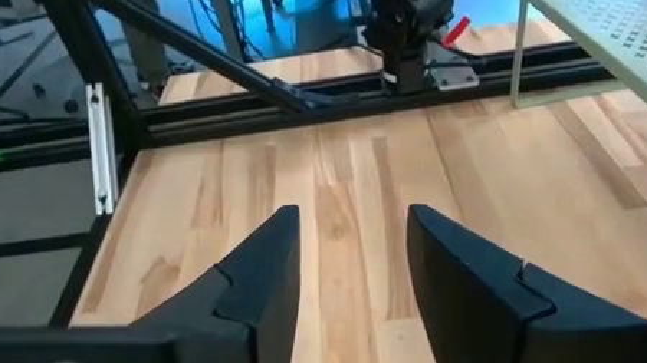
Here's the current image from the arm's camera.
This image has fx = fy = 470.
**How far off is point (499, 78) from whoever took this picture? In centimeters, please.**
57.1 centimeters or so.

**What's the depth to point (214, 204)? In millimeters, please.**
That's 513 millimeters.

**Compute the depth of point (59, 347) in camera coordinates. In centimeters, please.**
Somewhere near 3.5 centimeters.

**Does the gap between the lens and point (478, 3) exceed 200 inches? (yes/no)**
No.

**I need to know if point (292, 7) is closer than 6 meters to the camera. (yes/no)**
Yes.

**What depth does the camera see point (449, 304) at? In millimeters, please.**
Its depth is about 83 millimeters.

